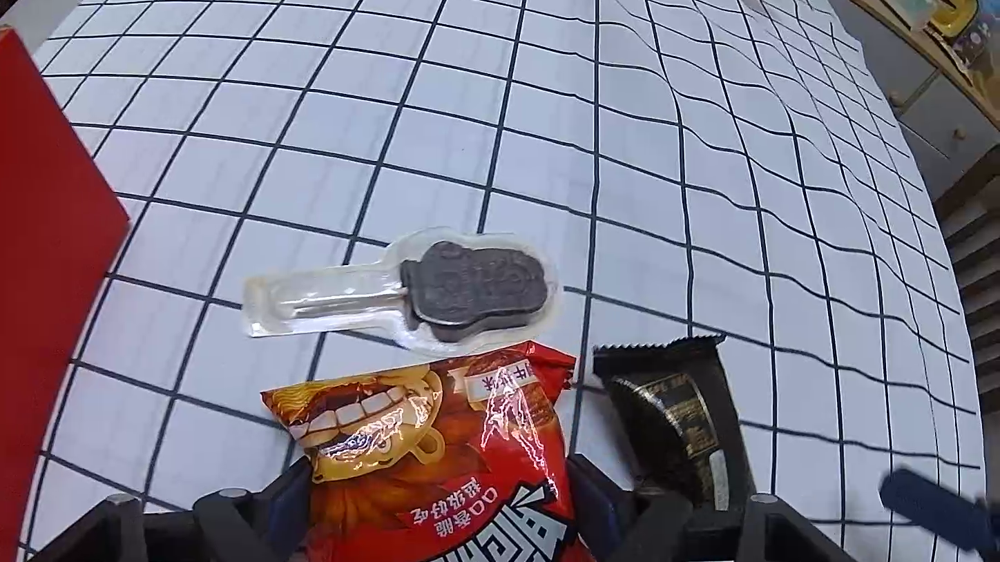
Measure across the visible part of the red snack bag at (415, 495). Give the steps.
Physical size ≈ 6.8 cm
Endpoints: (311, 515), (565, 469)
Apparent size = √((565 − 311)² + (515 − 469)²) = 258 px
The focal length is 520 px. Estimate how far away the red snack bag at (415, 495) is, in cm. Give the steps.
Depth = focal length × physical size / apparent size = 520 × 6.8 / 258 = 13.7 cm
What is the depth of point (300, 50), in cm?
23.2
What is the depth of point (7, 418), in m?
0.13
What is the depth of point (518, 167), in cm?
21.6
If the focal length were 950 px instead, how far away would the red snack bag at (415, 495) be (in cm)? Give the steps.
Depth = focal length × physical size / apparent size = 950 × 6.8 / 258 = 25.0 cm
